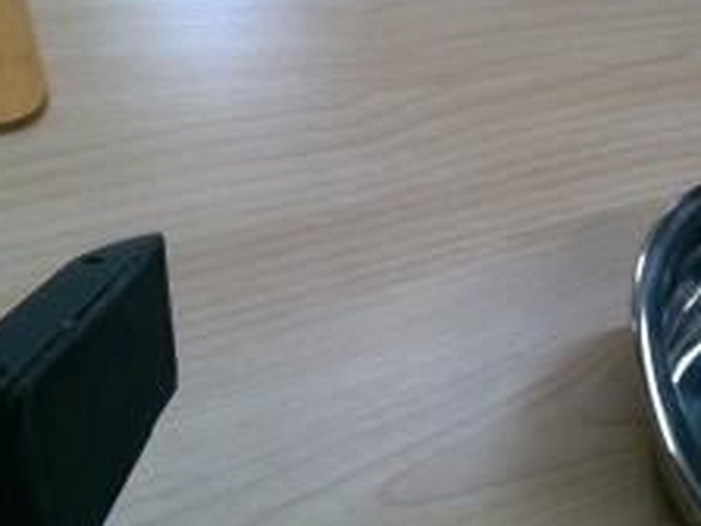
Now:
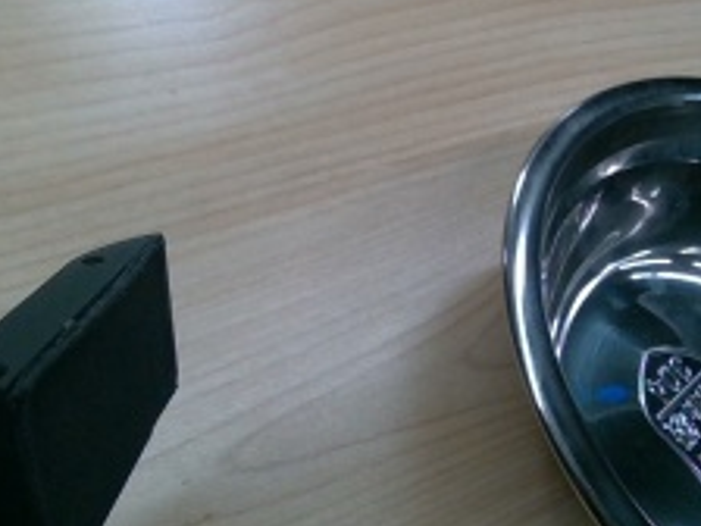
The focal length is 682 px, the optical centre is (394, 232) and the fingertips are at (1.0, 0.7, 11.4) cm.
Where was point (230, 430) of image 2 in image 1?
[384, 468]
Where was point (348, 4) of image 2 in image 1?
[461, 94]
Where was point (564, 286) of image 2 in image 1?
[670, 351]
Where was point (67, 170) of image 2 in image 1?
[236, 238]
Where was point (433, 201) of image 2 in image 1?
[545, 273]
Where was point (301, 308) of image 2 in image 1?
[438, 364]
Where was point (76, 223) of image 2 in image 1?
[246, 284]
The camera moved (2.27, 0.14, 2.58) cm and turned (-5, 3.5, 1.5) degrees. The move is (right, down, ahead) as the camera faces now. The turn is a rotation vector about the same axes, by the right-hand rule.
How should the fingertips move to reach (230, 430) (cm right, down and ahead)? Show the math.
Same point in image 1: (384, 468)
Lens distortion: small
Without the rotation = (384, 468) rotated by (5, -3.5, -1.5) degrees = (348, 404)
Shift in x = 348 - 230 = 118 px
Pixels from centre = 348 - 394 = -46 px
Depth = (focal length * move right - pixels from centre * move ahead) / shift = (682 * 2.27 - (-46) * 2.58) / 118 = (1548.14 - (-118.68)) / 118 = 1666.82 / 118 = 14.1 cm
Right of the camera = (x - centre x) * depth / focal length = (230 - 394) * 14.1 / 682 = -3.4 cm
Down from the camera = (y - centre y) * depth / focal length = (430 - 232) * 14.1 / 682 = 4.1 cm
From the fingertips = (right, down, depth) - fingertips = (-3.4, 4.1, 14.1) - (1.0, 0.7, 11.4) = (-4.4, 3.4, 2.7) cm
If I closed now, would that point be between the fingertips? no
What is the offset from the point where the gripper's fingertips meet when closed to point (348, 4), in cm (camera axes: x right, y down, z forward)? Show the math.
Same point in image 1: (461, 94)
Lens distortion: small
Without the rotation = (461, 94) rotated by (5, -3.5, -1.5) degrees = (416, 30)
Shift in x = 416 - 348 = 68 px
Pixels from centre = 416 - 394 = 22 px
Depth = (focal length * move right - pixels from centre * move ahead) / shift = (682 * 2.27 - 22 * 2.58) / 68 = (1548.14 - 56.76) / 68 = 1491.38 / 68 = 21.9 cm
Right of the camera = (x - centre x) * depth / focal length = (348 - 394) * 21.9 / 682 = -1.5 cm
Down from the camera = (y - centre y) * depth / focal length = (4 - 232) * 21.9 / 682 = -7.3 cm
From the fingertips = (right, down, depth) - fingertips = (-1.5, -7.3, 21.9) - (1.0, 0.7, 11.4) = (-2.5, -8.0, 10.5) cm
If I closed now, would that point be between the fingertips? no
